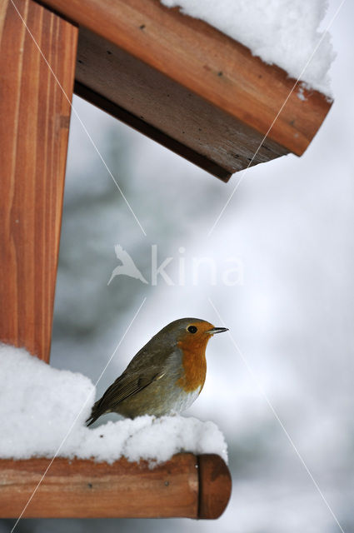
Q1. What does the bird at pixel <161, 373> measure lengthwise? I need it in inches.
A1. Roughly 5.3 inches

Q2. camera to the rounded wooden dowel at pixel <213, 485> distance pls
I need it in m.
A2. Roughly 0.635 metres

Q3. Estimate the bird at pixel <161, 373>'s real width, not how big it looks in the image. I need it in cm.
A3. Roughly 5.9 centimetres

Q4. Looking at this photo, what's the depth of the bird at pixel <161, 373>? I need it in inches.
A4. Roughly 31.7 inches

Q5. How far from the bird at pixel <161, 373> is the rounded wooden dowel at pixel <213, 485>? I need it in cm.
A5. Roughly 18.1 centimetres

